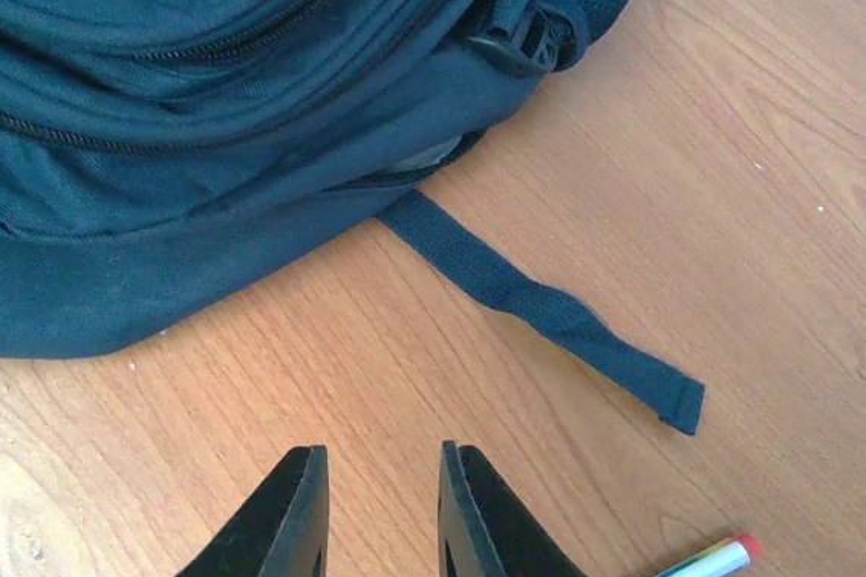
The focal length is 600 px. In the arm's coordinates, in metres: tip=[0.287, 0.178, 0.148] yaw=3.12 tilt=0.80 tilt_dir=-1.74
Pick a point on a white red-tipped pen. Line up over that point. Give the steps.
White red-tipped pen: at (683, 576)
Spot straight below the gripper: (330, 476)
Error right in the picture ~ 0.133 m
Error up in the picture ~ -0.034 m
Picture right, in the arm's axes = (cos(yaw), sin(yaw)) = (cos(3.12), sin(3.12)) = (-1.000, 0.022)
Picture up, in the arm's axes = (-sin(yaw), cos(yaw)) = (-0.022, -1.000)
Move = error right * picture right + error up * picture up = 0.133 * (-1.000, 0.022) + (-0.034) * (-0.022, -1.000) = (-0.132, 0.037) m
New position = tip + move = (0.287, 0.178) + (-0.132, 0.037) = (0.155, 0.215) m
Length of the move = sqrt((-0.132)**2 + 0.037**2) = 0.137 m
Lined up before moving (within 0.02 m)? 0.137 >= 0.02, so no
